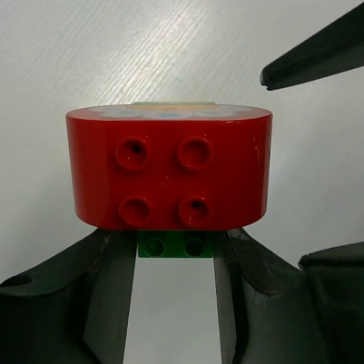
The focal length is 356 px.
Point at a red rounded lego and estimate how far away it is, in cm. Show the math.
Position in the image: (169, 168)
Edge pixels: (71, 167), (269, 167)
Size in pixels = 269 − 71 = 198 px
Physical size ≈ 5.9 cm
Distance = focal length × physical size / size in pixels = 356 × 5.9 / 198 = 10.6 cm
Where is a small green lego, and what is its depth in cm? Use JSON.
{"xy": [174, 245], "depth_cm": 13.1}
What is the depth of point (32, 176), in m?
0.298
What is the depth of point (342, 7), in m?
0.385
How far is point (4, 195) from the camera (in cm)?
29.2
